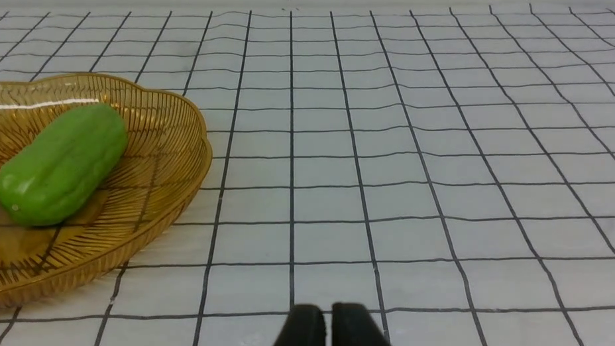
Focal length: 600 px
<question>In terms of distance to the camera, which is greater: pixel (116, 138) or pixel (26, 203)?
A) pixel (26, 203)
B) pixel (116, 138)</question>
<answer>B</answer>
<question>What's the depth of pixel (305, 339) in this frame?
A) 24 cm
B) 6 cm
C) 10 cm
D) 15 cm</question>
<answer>C</answer>
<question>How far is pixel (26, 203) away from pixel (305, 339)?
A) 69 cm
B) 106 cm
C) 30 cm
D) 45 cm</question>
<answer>C</answer>
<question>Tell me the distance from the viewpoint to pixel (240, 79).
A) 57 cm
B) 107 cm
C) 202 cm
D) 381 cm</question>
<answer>A</answer>
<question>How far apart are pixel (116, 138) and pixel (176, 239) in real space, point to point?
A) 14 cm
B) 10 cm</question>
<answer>B</answer>
